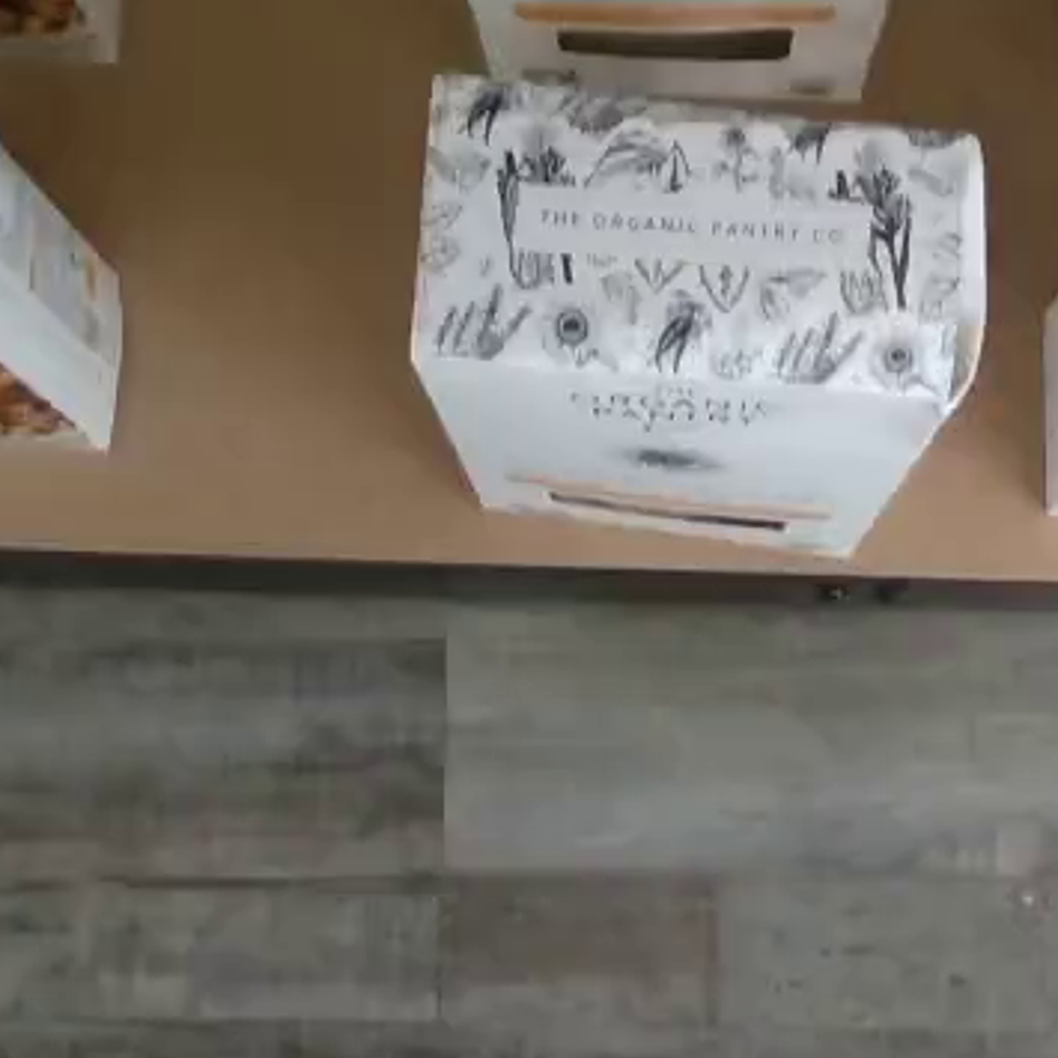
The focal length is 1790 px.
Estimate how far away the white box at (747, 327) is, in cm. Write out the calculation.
Actual size ≈ 12.1 cm
Edge pixels: (419, 288), (975, 355)
Size in the image = √((975 - 419)² + (355 - 288)²) = 560 px
Depth = focal length × actual size / size in the image = 1790 × 12.1 / 560 = 38.7 cm
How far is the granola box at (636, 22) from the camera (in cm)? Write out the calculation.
Actual size ≈ 11.6 cm
Edge pixels: (481, 22), (880, 22)
Size in the image = 880 - 481 = 399 px
Depth = focal length × actual size / size in the image = 1790 × 11.6 / 399 = 52.0 cm
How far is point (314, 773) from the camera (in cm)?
63.8
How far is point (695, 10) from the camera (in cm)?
51.2
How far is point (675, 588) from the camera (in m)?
0.642
